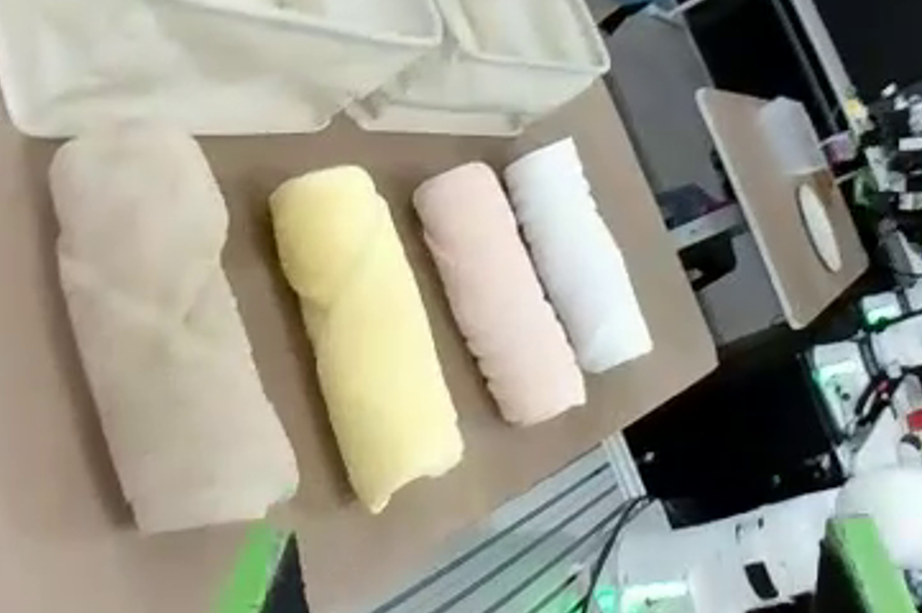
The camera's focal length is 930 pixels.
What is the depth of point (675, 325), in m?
1.136
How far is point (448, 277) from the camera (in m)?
0.742
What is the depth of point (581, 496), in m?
1.085
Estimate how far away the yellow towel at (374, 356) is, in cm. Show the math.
Real size: about 20.5 cm
Edge pixels: (316, 172), (413, 478)
Size in pixels = sqrt((413 - 316)^2 + (478 - 172)^2) = 321 px
Depth = focal length * real size / size in pixels = 930 * 20.5 / 321 = 59.4 cm
